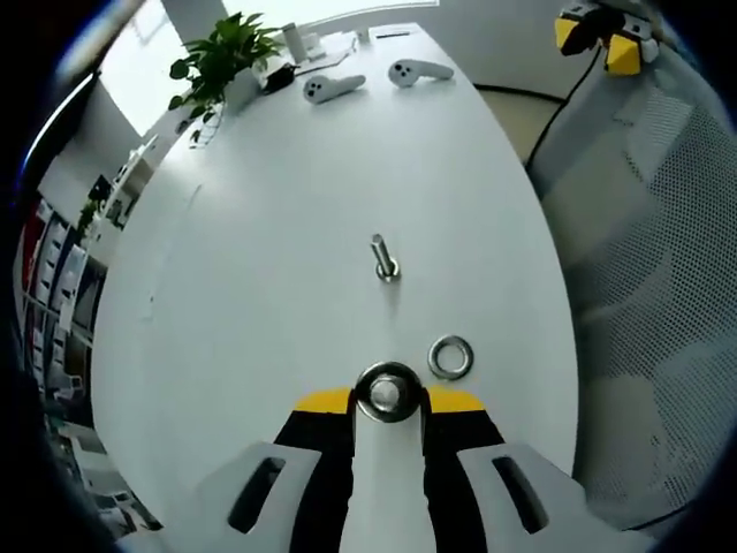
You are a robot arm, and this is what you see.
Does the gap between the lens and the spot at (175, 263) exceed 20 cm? Yes
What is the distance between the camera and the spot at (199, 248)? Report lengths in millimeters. 305 mm
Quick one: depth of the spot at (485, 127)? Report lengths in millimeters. 293 mm
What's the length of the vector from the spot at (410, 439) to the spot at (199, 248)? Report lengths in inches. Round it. 15 in
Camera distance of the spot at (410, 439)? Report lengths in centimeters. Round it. 17 cm
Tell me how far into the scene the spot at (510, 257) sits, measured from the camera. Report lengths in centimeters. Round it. 21 cm
